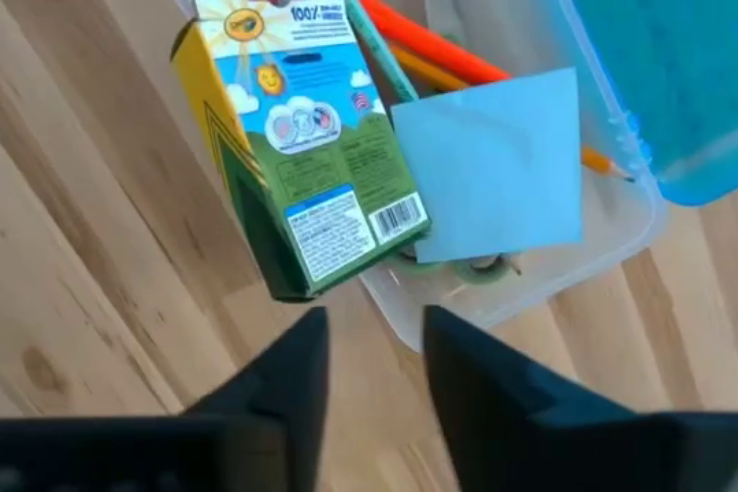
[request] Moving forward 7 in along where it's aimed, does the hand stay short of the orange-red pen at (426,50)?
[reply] no
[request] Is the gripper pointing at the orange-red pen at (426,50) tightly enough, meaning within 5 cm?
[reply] no
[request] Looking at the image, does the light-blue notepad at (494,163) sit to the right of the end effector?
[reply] yes
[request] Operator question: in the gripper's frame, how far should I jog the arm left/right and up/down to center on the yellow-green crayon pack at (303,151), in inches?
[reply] 0.9 in left, then 1.3 in up
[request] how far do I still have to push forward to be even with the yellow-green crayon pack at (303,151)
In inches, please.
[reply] 2.5 in
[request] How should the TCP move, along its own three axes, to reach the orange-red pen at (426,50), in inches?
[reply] 1.1 in right, then 2.7 in up, then 4.8 in forward
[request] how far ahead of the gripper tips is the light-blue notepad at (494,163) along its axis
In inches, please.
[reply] 3.5 in
